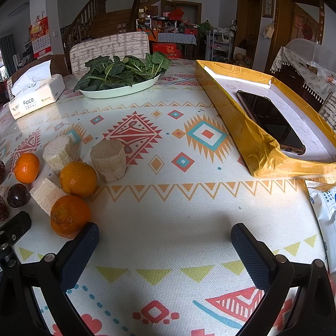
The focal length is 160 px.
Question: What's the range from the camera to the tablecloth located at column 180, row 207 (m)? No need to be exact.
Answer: 0.12 metres

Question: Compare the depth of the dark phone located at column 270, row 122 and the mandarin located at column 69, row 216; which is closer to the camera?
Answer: the mandarin

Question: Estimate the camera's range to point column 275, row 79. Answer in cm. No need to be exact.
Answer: 30 centimetres

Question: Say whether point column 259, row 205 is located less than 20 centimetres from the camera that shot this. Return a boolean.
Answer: true

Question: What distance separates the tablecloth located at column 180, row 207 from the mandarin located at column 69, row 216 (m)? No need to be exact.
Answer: 0.08 metres

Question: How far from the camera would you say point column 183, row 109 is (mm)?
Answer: 219 millimetres

